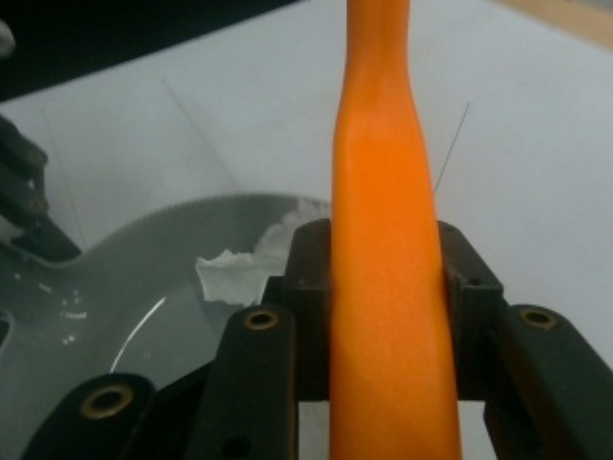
which is nearer, the surface at 121,278 or the surface at 426,104 surface at 121,278
Say the depth of the surface at 133,43. (Unit: centimetres) Roughly is fine. 41
Does the camera see the surface at 219,56 from a shorter distance than the surface at 499,169? Answer yes or no. no
Quick one: depth of the surface at 426,83, in centimetres? Roughly is fine. 30
Estimate the distance between the camera and the surface at 462,127. (Unit: centimetres) Roughly is fine. 27
How far apart are the surface at 462,127 and the surface at 133,43 in real space, point to point, in centimetres? Roughly is fine. 32
